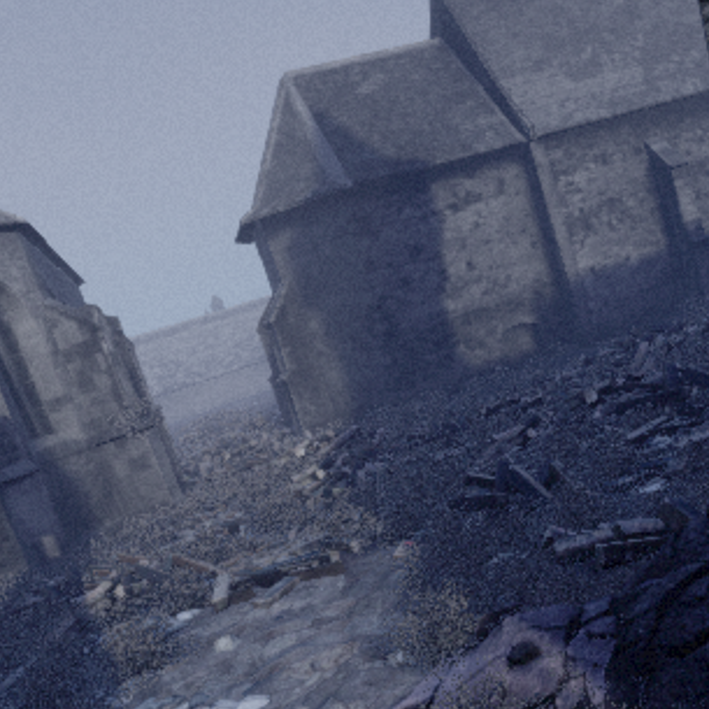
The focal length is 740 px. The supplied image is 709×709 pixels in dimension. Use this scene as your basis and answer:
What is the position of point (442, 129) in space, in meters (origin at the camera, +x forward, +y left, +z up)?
(24.54, -2.97, 7.12)

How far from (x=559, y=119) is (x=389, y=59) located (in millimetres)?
6632

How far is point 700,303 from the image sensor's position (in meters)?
22.3

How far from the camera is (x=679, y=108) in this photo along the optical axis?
82.9 ft

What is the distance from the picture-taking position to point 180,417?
2842 inches

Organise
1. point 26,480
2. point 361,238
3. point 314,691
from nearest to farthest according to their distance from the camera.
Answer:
1. point 314,691
2. point 26,480
3. point 361,238

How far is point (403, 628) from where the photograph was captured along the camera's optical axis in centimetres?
713

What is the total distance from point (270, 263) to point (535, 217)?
900 centimetres

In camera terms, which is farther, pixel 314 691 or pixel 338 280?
pixel 338 280

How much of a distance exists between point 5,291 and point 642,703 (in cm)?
1692

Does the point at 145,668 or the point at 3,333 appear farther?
the point at 3,333

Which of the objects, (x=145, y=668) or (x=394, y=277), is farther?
(x=394, y=277)

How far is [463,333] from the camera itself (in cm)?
2400

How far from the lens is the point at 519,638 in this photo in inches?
207

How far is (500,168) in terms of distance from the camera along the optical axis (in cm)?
2449

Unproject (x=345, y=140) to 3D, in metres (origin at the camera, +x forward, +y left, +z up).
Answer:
(24.25, 0.14, 6.59)

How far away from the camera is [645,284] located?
24.8 meters

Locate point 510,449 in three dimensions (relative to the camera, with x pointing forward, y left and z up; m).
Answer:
(12.23, -2.66, -1.62)

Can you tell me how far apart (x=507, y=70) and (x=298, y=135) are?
24.1 ft

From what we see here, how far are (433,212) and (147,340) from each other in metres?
58.6

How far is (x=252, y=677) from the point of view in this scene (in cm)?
727

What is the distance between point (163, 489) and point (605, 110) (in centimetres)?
1803

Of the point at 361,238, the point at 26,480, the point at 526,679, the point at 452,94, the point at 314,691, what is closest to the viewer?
the point at 526,679
